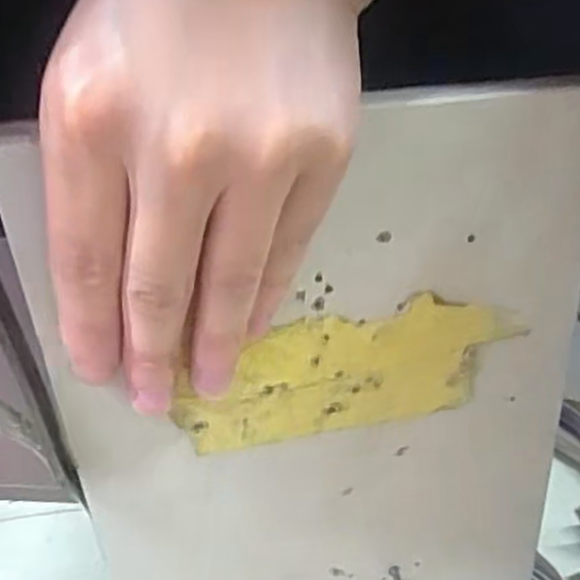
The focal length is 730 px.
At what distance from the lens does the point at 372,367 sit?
0.27 m

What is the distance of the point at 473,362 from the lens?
11.06 inches

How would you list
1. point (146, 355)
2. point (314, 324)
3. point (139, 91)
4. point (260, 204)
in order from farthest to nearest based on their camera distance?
point (314, 324)
point (146, 355)
point (260, 204)
point (139, 91)

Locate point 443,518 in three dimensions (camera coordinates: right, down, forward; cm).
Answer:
(6.9, 10.2, 31.6)

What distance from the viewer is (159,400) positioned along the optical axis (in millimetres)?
243

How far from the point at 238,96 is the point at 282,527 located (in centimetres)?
18.2

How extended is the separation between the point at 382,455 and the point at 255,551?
6.7 cm

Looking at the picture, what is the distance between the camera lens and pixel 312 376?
26.7 cm

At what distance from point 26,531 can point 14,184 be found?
470 mm

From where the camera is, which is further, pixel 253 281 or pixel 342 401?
pixel 342 401

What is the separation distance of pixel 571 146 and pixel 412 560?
0.641 ft

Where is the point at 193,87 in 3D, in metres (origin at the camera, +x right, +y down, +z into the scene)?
(-0.023, -0.049, 0.189)

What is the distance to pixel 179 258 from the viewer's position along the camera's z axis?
0.21 m

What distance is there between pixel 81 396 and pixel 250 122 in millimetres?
113

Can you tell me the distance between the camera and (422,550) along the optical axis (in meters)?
0.32

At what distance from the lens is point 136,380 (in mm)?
237

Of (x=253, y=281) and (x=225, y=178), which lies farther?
(x=253, y=281)

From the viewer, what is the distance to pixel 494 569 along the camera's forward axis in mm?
341

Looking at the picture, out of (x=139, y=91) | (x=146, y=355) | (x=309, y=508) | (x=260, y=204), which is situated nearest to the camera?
(x=139, y=91)

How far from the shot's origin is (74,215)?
0.20 meters

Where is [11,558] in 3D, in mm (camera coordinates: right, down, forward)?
(-216, 211, 586)

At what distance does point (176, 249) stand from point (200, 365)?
0.162 feet

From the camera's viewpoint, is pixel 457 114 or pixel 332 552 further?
pixel 332 552
